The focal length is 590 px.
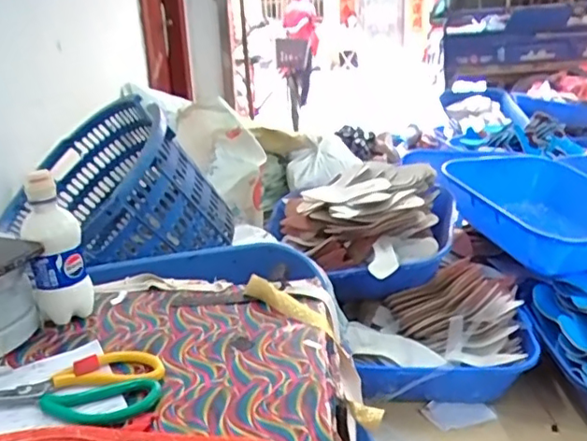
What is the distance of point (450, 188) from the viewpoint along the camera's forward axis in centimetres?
200.1

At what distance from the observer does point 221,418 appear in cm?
50.7

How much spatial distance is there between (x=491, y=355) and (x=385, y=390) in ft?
1.03

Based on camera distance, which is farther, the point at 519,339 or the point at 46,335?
the point at 519,339

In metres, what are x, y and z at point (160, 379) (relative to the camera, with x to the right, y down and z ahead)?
(-0.126, 0.151, 0.556)

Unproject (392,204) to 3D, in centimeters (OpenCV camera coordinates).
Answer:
(30.0, -5.0, 178.8)

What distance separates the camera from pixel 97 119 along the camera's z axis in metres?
1.58

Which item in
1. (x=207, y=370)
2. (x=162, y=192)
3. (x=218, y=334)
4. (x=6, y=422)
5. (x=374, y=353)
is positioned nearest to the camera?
(x=6, y=422)

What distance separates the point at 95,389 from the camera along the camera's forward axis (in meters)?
0.55

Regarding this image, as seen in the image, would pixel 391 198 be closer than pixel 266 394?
No

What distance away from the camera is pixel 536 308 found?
5.933 feet

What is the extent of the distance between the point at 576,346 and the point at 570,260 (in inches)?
11.19

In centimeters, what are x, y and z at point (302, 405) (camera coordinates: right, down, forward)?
(0.8, 16.2, 51.5)

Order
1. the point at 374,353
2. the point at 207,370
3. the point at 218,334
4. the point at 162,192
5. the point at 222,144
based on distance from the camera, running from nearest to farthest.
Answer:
the point at 207,370
the point at 218,334
the point at 162,192
the point at 374,353
the point at 222,144

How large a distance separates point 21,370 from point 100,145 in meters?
1.16

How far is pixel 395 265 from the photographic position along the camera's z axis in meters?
1.67

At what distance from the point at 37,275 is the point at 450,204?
4.998 ft

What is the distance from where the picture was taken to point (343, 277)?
172.1 centimetres

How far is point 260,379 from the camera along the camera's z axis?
1.826ft

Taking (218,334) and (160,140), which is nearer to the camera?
(218,334)

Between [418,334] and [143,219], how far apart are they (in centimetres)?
88.1

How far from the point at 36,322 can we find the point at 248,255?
537mm

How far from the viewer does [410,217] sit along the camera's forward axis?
1808 mm
